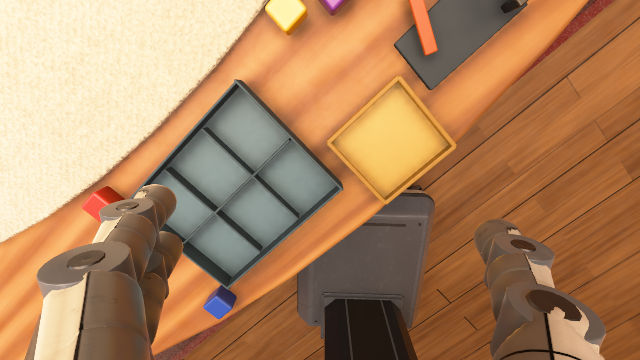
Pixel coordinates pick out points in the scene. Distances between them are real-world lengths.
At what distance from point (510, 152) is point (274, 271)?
110.1 cm

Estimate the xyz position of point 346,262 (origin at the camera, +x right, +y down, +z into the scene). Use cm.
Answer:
(9.2, 28.7, 96.9)

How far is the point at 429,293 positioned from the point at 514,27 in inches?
49.68

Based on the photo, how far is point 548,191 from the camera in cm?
115.4

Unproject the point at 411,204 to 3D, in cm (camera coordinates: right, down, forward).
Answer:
(31.0, 8.3, 94.4)

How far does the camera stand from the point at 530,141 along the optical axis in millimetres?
1092

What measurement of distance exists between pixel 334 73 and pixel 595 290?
5.638 feet

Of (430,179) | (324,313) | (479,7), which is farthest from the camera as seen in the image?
(430,179)

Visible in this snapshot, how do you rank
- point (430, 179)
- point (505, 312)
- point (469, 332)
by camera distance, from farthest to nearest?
1. point (469, 332)
2. point (430, 179)
3. point (505, 312)

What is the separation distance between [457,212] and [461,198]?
6.4cm

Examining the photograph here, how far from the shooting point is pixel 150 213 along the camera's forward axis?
0.098 meters

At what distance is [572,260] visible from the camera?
125.3cm

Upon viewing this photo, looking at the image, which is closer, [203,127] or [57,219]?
[203,127]

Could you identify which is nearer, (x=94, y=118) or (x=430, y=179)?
(x=94, y=118)

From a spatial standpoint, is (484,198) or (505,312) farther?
(484,198)

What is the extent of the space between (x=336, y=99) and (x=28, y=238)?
48.6 centimetres

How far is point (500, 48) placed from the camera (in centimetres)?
32.2

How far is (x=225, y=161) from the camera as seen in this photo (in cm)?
36.1

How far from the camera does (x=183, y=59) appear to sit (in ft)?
1.059

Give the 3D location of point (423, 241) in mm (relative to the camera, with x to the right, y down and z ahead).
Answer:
(349, 208, 941)

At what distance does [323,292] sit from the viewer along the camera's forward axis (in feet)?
3.300

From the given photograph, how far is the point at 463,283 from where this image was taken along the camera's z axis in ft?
4.256
